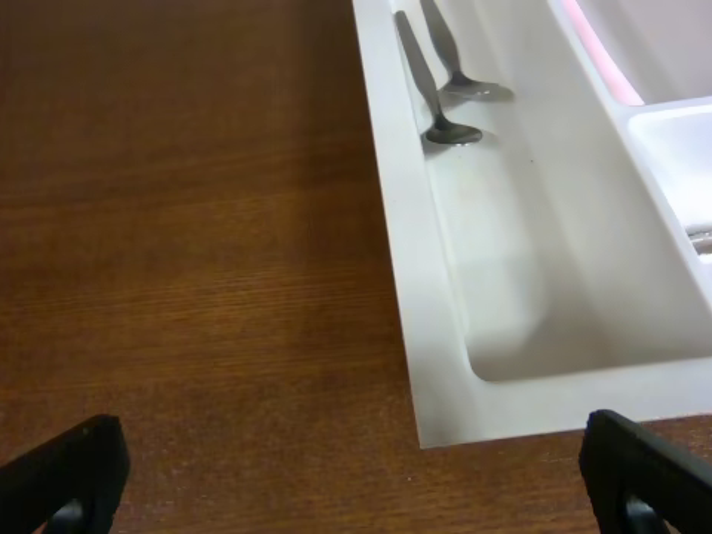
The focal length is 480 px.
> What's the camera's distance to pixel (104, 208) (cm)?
Depth: 25.7 centimeters.
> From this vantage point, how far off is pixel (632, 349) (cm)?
Depth: 17.7 centimeters.
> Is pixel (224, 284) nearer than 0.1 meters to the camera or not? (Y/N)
N.
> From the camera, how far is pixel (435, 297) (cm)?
That's 15.8 centimeters.
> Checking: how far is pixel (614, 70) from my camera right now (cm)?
About 26.1 centimeters.
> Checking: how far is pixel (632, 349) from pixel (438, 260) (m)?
It comes to 0.082 meters.
